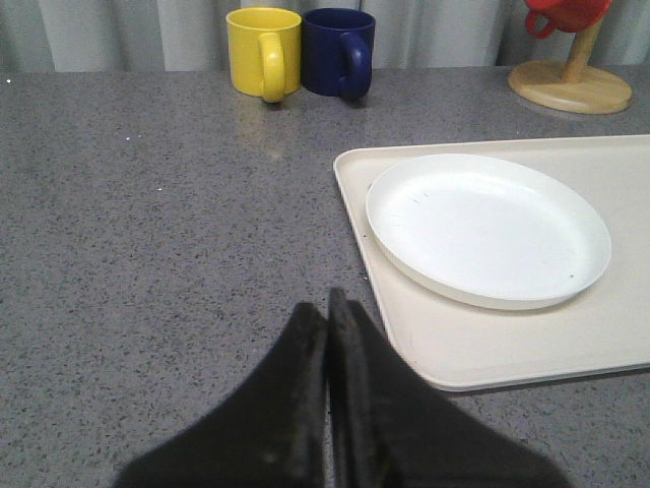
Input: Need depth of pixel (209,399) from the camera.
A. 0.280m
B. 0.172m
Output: A
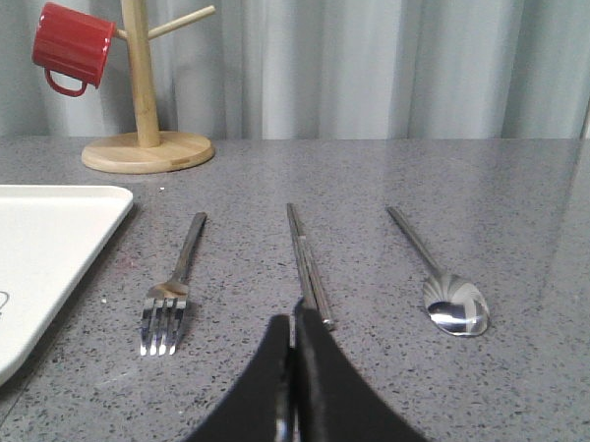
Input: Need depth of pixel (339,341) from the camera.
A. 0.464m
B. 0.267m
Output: B
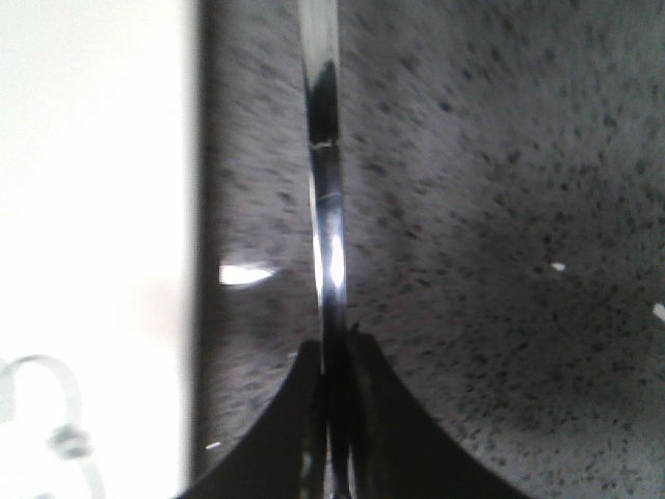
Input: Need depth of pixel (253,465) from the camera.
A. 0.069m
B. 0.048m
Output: A
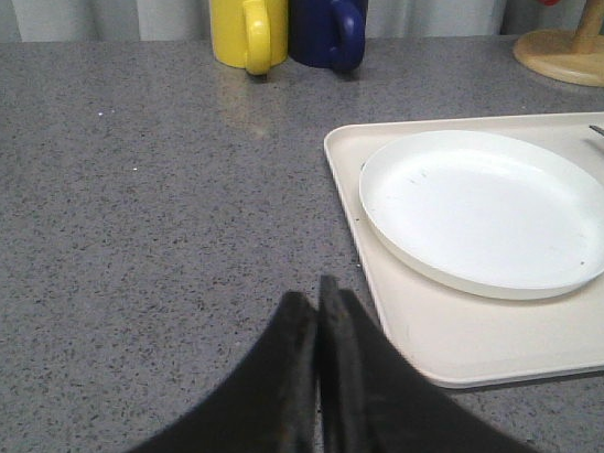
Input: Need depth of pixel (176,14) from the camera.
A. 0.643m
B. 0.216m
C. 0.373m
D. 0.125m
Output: A
